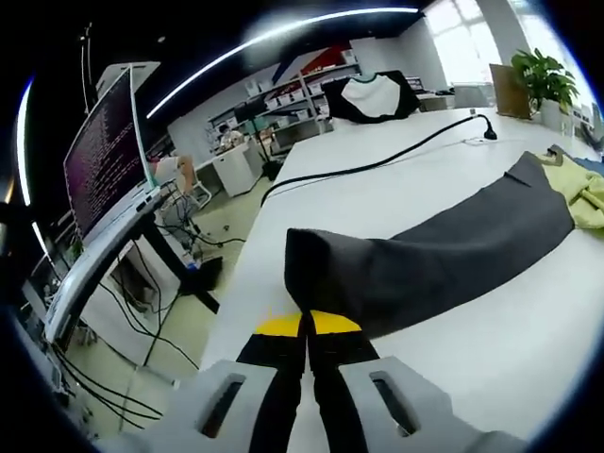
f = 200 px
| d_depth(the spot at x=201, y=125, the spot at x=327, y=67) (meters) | 1.03 |
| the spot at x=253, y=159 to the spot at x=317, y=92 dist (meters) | 2.35 |
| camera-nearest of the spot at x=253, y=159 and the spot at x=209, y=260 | spot at x=209, y=260 |
